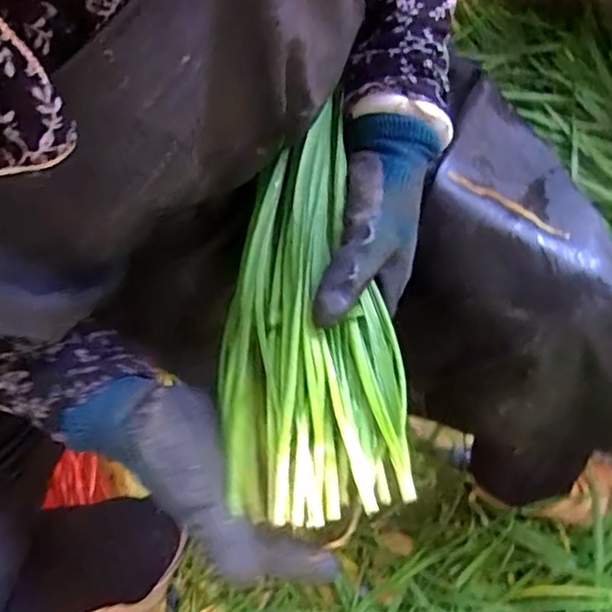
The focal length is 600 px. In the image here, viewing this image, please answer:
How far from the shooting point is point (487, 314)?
0.45 meters

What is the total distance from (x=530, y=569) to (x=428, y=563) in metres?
0.12

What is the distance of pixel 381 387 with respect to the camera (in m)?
0.37

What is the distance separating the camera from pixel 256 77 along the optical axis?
0.29 metres

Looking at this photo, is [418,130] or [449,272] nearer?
[418,130]

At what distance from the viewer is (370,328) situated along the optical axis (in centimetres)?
37.5

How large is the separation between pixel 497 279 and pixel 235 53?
0.843 ft

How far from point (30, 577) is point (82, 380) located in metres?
0.21

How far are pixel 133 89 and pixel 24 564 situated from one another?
383mm

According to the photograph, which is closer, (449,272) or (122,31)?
(122,31)

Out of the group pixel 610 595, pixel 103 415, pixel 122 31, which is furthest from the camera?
pixel 610 595

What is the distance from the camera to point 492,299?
447 millimetres

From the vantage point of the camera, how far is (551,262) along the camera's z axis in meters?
0.42

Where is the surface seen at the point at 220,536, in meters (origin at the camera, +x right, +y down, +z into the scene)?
(-0.045, 0.122, 0.317)

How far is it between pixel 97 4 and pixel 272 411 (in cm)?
23.4

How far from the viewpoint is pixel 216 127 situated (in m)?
0.31

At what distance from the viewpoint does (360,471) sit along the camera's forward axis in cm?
35.3

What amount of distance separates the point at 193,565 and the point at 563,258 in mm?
593

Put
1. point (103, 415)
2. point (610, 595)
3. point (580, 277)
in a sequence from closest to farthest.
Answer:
1. point (103, 415)
2. point (580, 277)
3. point (610, 595)

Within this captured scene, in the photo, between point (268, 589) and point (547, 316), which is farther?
point (268, 589)

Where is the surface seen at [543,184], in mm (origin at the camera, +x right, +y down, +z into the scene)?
(182, -93, 460)

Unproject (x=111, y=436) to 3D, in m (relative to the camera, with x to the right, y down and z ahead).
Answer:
(-0.113, 0.076, 0.350)

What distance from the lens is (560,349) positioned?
0.43 metres
